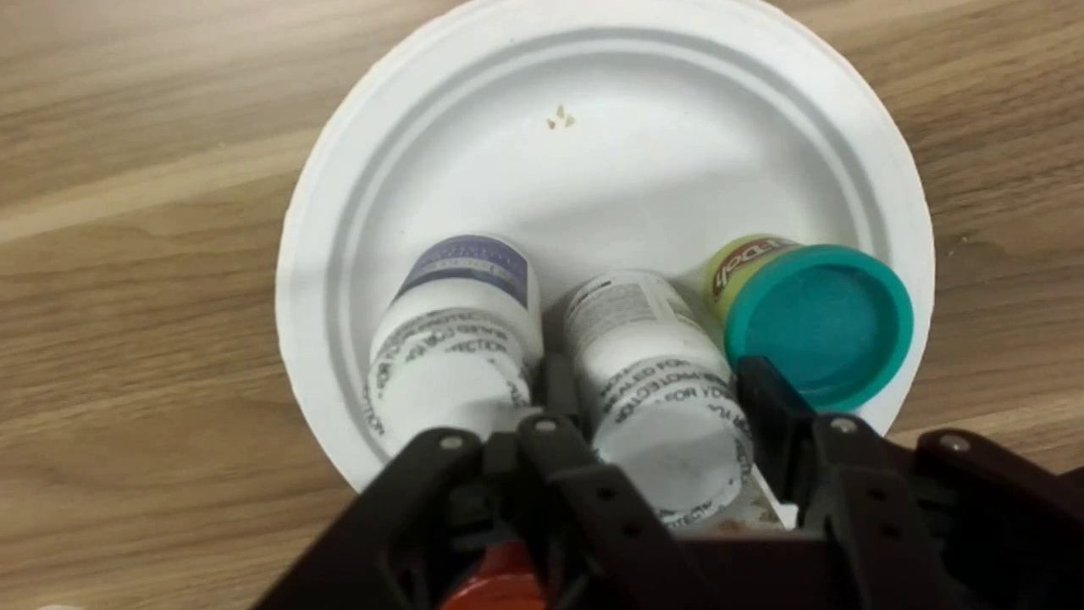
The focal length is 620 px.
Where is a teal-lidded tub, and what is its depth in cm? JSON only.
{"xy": [817, 325], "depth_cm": 17.8}
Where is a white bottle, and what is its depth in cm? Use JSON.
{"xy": [665, 424], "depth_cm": 14.2}
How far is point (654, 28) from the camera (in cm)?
18.0
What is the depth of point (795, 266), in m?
0.17
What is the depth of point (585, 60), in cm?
18.8
